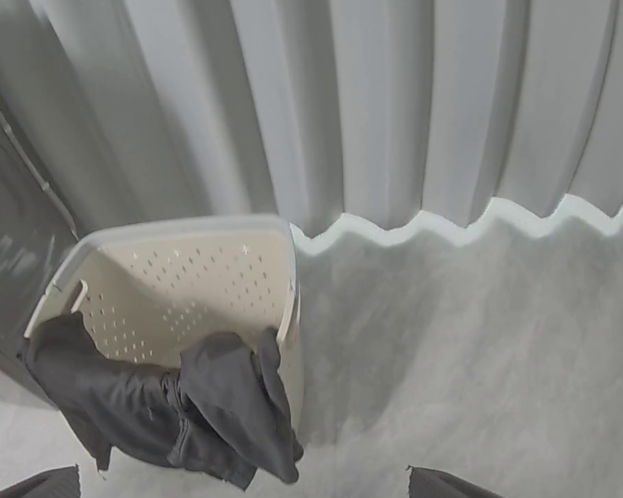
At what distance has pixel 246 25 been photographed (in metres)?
0.66

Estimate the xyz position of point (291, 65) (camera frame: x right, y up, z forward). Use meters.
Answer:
(-0.029, 0.357, 0.667)

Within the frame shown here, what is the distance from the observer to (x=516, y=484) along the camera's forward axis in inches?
20.26

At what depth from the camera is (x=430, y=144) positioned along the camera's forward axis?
0.86m

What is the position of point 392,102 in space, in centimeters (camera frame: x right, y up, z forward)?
(17.4, 30.1, 73.0)

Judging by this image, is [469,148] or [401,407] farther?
[469,148]

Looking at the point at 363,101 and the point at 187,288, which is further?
the point at 363,101

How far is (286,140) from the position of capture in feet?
2.64

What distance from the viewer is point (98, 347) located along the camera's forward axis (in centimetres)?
55.5

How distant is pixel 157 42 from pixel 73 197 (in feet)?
1.50

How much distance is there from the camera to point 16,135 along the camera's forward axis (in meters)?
0.60

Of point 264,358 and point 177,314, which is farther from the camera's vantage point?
point 177,314

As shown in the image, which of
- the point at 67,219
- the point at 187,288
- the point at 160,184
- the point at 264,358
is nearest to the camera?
the point at 264,358

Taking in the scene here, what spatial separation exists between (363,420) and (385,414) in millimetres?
43

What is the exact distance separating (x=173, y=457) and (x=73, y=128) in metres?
0.81

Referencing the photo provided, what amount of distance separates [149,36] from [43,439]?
37.37 inches

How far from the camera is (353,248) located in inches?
38.04

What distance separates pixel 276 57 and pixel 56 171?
601 mm

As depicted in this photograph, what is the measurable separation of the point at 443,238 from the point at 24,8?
45.80 inches

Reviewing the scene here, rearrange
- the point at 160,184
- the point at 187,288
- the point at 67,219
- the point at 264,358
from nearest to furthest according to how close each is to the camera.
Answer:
the point at 264,358 < the point at 187,288 < the point at 67,219 < the point at 160,184

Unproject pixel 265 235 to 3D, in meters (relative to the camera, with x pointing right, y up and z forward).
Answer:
(-0.069, 0.021, 0.537)

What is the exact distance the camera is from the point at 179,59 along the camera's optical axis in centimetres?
65.8

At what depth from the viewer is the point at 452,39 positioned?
2.217ft
